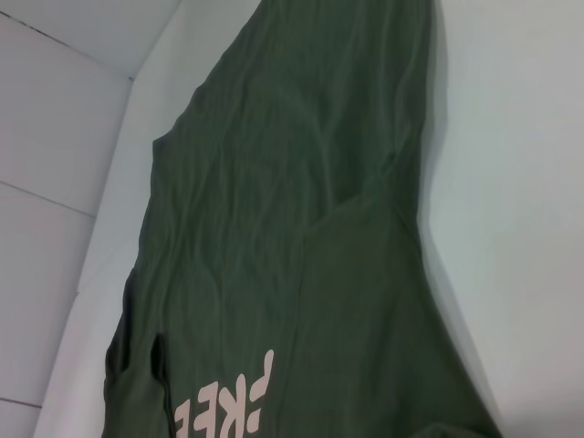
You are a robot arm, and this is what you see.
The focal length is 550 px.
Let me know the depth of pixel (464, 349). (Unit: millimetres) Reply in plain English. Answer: Close to 250 mm.
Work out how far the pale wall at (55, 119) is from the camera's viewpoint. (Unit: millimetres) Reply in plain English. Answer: Somewhere near 1209 mm.
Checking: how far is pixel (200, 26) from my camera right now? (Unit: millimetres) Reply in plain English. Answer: Maybe 973 mm.
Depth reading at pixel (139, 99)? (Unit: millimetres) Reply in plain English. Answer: Around 1220 mm.
